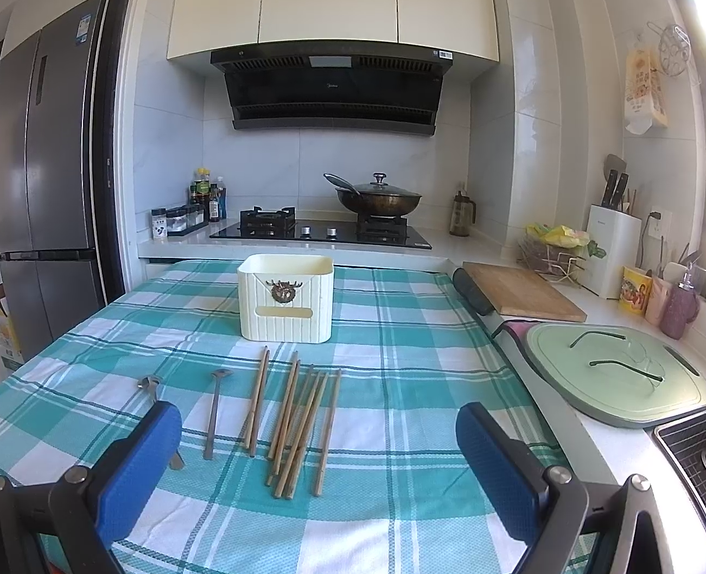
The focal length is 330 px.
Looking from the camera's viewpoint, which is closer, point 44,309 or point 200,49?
point 200,49

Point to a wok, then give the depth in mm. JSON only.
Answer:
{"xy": [377, 200], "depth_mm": 1094}

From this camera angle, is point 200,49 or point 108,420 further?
point 200,49

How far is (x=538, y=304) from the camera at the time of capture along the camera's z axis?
1.945ft

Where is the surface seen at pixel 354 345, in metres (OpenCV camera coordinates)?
(0.003, 0.100, 0.567)

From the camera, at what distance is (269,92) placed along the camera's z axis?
45.97 inches

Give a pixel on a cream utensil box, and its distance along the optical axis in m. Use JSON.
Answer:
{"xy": [285, 296], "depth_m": 0.530}

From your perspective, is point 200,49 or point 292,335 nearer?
point 292,335

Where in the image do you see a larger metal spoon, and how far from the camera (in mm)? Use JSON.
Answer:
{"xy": [152, 390], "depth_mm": 386}

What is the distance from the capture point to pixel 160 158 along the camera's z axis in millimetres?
1043

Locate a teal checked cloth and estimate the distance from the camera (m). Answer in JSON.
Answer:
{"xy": [405, 472], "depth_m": 0.313}

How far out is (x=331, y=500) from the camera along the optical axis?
27.1 cm

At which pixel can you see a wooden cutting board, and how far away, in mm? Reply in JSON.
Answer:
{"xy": [524, 291], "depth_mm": 664}

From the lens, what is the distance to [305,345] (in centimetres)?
55.4

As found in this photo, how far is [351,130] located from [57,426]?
1.466 m

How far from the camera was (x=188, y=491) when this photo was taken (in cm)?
25.1

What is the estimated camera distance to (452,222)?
1388mm

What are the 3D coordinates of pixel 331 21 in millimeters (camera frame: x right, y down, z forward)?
(-45, -933, 898)

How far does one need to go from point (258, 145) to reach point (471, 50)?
1.012 meters

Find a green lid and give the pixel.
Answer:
(616,374)

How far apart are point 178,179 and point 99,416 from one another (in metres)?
1.160

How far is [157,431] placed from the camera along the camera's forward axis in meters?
0.081

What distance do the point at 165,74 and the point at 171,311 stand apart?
988mm
